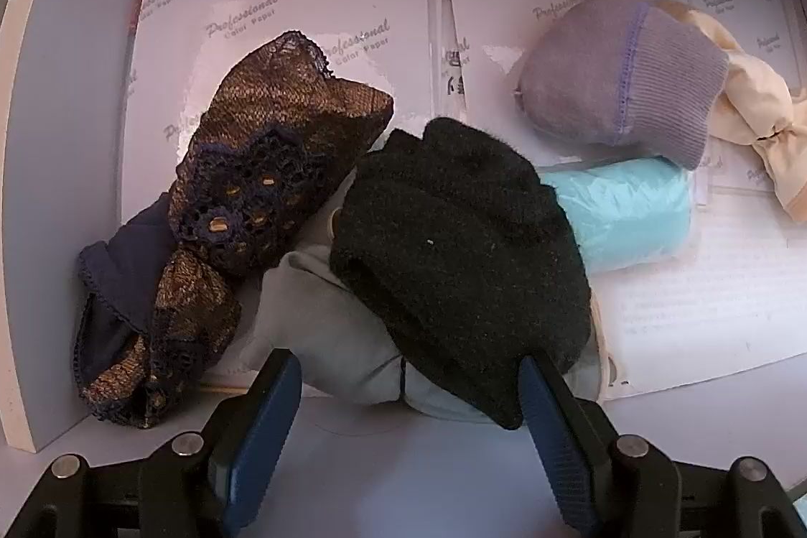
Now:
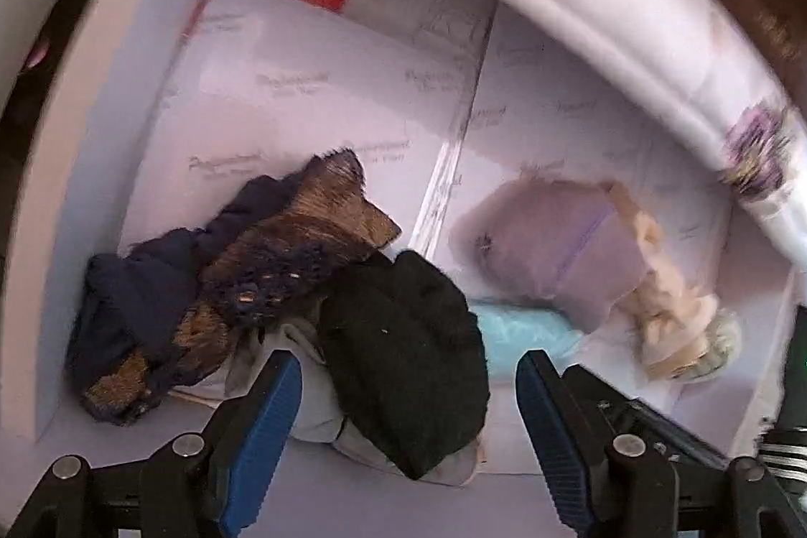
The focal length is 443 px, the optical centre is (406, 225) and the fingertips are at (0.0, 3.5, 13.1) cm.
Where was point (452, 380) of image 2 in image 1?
[538, 284]
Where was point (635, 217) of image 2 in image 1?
[689, 15]
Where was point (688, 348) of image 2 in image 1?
out of view
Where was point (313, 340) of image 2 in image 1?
[331, 266]
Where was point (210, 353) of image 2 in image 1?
[204, 311]
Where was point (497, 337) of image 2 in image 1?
[584, 210]
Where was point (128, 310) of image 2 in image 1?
[106, 288]
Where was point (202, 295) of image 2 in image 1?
[178, 243]
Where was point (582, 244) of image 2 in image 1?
[633, 50]
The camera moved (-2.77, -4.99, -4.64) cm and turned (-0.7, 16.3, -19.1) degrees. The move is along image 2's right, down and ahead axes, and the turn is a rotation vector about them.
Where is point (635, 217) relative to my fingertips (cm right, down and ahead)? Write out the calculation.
Match in image 1: (689, 15)
Lens distortion: too large to triangulate
Depth ≈ 20.4 cm
Right of the camera ≈ 11.6 cm
Down from the camera ≈ -0.4 cm
Offset = (right, down, depth) − fingertips = (11.6, -0.4, 20.4) − (0.0, 3.5, 13.1) = (11.6, -3.9, 7.3) cm
Between the fingers? no
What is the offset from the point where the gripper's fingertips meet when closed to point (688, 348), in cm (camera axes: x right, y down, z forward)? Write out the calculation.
Match in image 1: out of view, so can't triangulate
Depth ≈ 22.6 cm
Right of the camera ≈ 17.4 cm
Down from the camera ≈ 7.6 cm
Offset = (right, down, depth) − fingertips = (17.4, 7.6, 22.6) − (0.0, 3.5, 13.1) = (17.4, 4.1, 9.5) cm
Between the fingers? no
